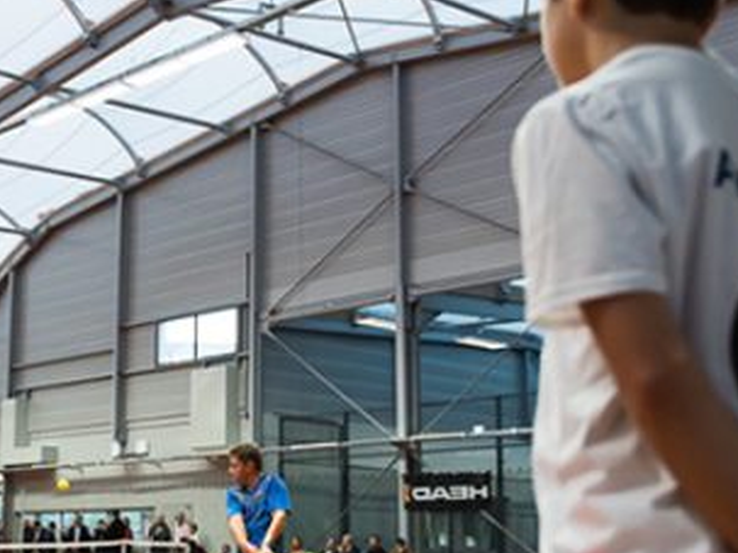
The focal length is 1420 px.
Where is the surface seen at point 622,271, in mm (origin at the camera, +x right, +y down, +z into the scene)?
(250, -5, 1449)

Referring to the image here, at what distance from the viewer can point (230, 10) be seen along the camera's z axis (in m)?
25.7

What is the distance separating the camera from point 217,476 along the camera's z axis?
3066 cm

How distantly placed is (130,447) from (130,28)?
11.0 m

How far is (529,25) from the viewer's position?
2640 centimetres

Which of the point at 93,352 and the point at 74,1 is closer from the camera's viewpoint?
the point at 74,1

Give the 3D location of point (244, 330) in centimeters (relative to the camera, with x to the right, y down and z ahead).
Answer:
(-271, 117, 3080)

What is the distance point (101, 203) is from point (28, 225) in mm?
2566

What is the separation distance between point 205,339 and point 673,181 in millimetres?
30405

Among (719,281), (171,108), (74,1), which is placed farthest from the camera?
(171,108)

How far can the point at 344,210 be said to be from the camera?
1160 inches

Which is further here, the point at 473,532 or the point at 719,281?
the point at 473,532

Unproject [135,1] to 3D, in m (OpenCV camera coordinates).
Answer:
(-4.23, -4.99, 25.35)

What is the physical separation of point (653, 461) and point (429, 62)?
27.4 metres

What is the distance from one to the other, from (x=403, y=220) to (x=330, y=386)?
3.88 m

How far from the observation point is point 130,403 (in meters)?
33.1

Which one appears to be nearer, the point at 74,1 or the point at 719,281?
the point at 719,281

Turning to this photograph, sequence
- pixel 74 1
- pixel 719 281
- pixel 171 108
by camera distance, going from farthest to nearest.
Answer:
pixel 171 108 → pixel 74 1 → pixel 719 281

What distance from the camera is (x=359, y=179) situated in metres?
29.4

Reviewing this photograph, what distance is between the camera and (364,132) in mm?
29437

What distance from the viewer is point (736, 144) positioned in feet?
5.19

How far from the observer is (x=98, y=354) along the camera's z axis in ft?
112

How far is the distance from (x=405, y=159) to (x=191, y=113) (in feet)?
18.3
